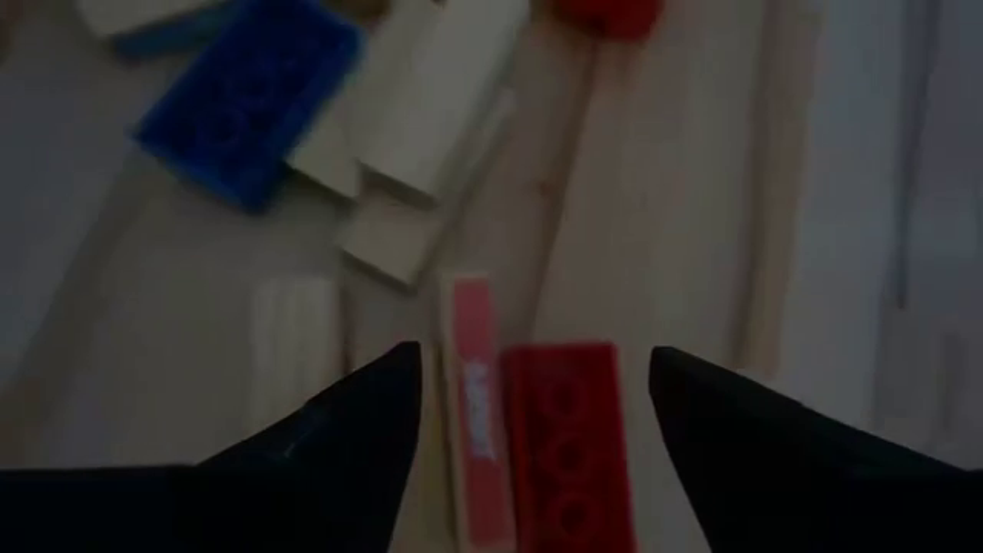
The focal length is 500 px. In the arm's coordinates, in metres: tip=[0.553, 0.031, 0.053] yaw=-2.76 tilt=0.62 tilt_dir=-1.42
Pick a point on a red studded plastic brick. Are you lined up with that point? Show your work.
Red studded plastic brick: at (567, 438)
Going straight down, the gripper lands at: (499, 376)
Gap right in the picture ≈ 0.013 m
Gap up in the picture ≈ -0.017 m
Picture right, in the arm's axes = (cos(yaw), sin(yaw)) = (cos(-2.76), sin(-2.76)) = (-0.928, -0.372)
Picture up, in the arm's axes = (-sin(yaw), cos(yaw)) = (0.372, -0.928)
Move = gap right * picture right + gap up * picture up = 0.013 * (-0.928, -0.372) + (-0.017) * (0.372, -0.928) = (-0.018, 0.011) m
Target = tip + move = (0.553, 0.031) + (-0.018, 0.011) = (0.535, 0.042) m
Length of the move = sqrt((-0.018)^2 + 0.011^2) = 0.021 m
Lined up (within 0.02 m)? 0.021 >= 0.02, so no
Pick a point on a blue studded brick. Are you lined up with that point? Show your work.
Blue studded brick: at (251, 94)
Going straight down, the gripper lands at: (499, 376)
Gap right in the picture ≈ -0.077 m
Gap up in the picture ≈ 0.077 m
Picture right, in the arm's axes = (cos(yaw), sin(yaw)) = (cos(-2.76), sin(-2.76)) = (-0.928, -0.372)
Picture up, in the arm's axes = (-sin(yaw), cos(yaw)) = (0.372, -0.928)
Move = gap right * picture right + gap up * picture up = -0.077 * (-0.928, -0.372) + 0.077 * (0.372, -0.928) = (0.100, -0.043) m
Target = tip + move = (0.553, 0.031) + (0.100, -0.043) = (0.653, -0.012) m
Length of the move = sqrt(0.100^2 + (-0.043)^2) = 0.109 m
Lined up (within 0.02 m)? 0.109 >= 0.02, so no
